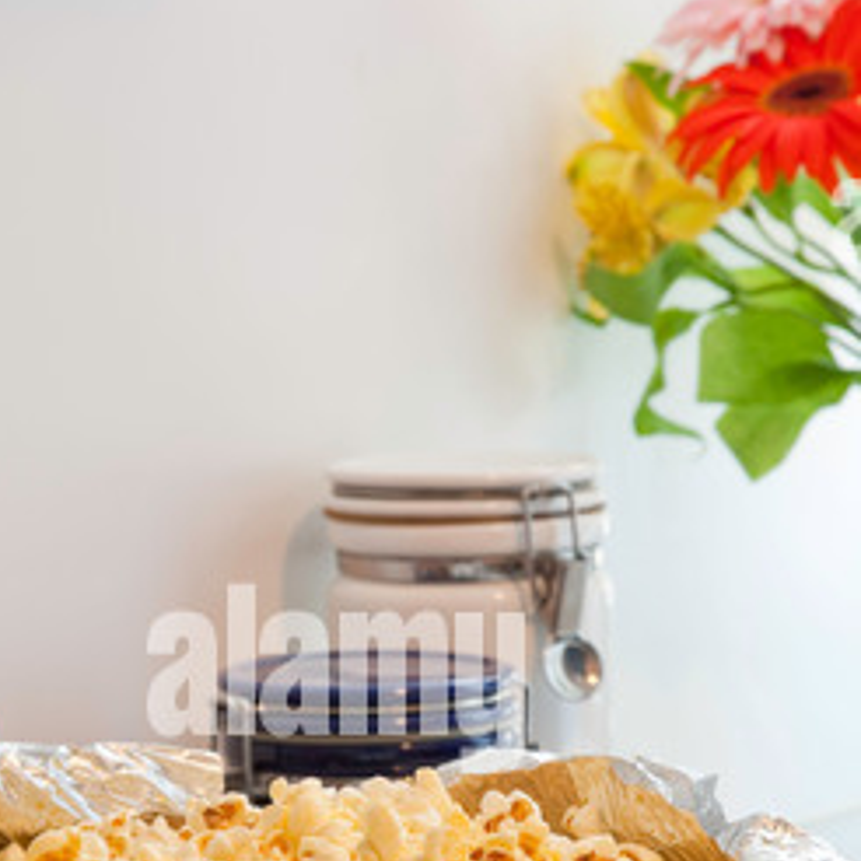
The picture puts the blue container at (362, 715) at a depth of 120 cm.
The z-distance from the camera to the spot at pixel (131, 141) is 143 cm.
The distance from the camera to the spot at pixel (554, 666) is 143 cm.
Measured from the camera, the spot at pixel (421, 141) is 160 cm away.
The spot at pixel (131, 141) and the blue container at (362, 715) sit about 34 cm from each other.
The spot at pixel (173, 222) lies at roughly 146 cm from the camera.
